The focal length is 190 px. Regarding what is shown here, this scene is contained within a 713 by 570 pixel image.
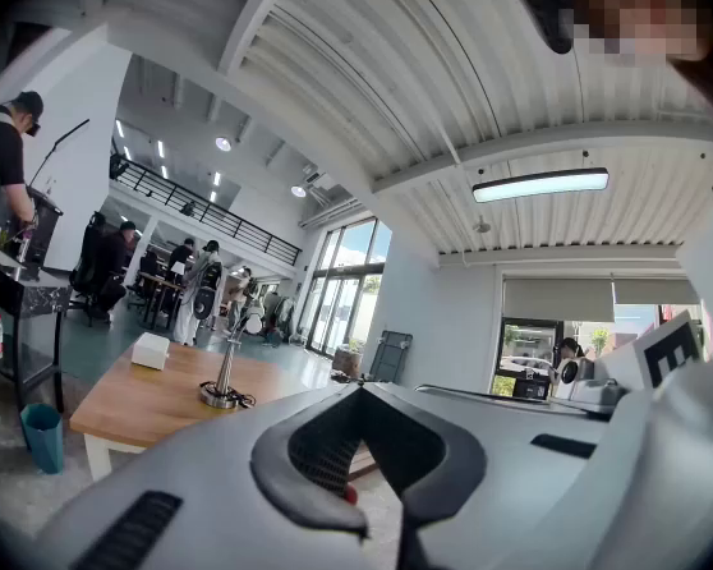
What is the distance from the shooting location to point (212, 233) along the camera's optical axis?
5372mm

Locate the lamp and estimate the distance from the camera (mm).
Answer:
[222,372], 638 mm

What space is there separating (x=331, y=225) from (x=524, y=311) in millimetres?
6420

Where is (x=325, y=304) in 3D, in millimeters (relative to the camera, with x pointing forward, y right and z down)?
(6171, -1017, 642)

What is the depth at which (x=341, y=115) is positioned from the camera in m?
1.452

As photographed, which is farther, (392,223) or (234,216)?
(234,216)

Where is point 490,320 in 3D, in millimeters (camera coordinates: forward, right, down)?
(2618, 2077, 541)

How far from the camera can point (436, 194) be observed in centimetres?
212.6

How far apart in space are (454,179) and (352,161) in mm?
1131

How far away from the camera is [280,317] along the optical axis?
638.1cm

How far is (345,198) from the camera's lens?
6028mm

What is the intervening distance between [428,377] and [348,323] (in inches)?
104.94

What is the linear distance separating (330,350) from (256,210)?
5.696 meters

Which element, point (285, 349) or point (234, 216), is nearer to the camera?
point (285, 349)

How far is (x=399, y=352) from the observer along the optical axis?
3.428 metres

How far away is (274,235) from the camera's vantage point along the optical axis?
22.840 ft

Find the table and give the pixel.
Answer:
(143,410)

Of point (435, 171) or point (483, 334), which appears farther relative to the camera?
point (483, 334)

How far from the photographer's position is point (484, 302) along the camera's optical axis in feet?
9.057
